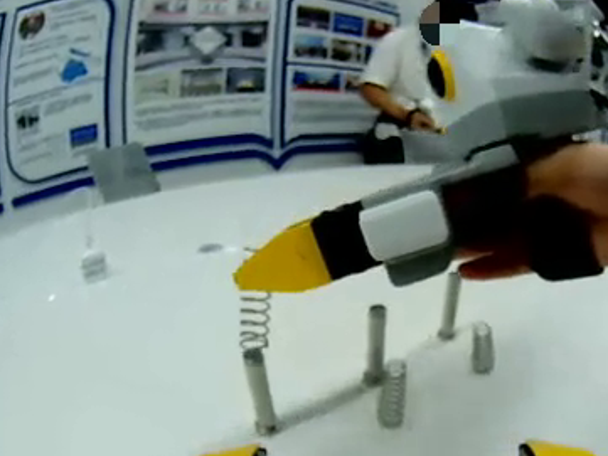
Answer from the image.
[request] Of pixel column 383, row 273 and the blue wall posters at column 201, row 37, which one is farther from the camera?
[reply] blue wall posters at column 201, row 37
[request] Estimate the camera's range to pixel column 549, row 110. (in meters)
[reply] 0.115
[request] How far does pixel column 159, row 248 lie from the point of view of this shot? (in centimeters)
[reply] 53.1
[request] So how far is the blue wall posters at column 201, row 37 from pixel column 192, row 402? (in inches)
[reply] 87.5
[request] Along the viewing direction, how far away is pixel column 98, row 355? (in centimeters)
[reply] 27.0
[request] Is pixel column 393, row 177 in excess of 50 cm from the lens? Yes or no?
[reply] Yes.
